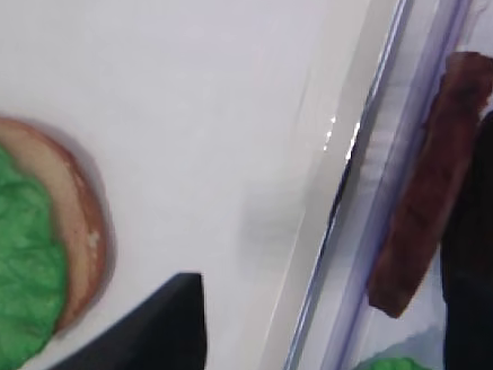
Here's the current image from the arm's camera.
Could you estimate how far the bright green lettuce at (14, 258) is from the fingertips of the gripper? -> around 6 inches
